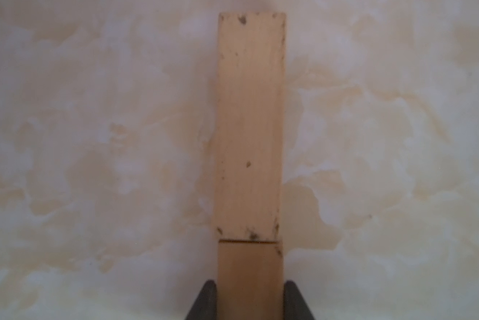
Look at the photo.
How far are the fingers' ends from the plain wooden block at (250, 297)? 1.7 cm.
